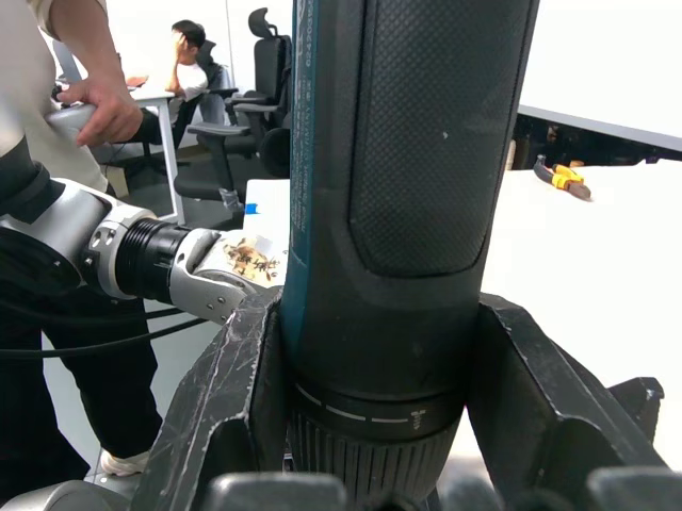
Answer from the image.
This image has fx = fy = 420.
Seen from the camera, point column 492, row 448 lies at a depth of 7 cm.
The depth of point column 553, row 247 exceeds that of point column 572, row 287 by 8 cm.
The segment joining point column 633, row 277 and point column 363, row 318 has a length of 45 cm.
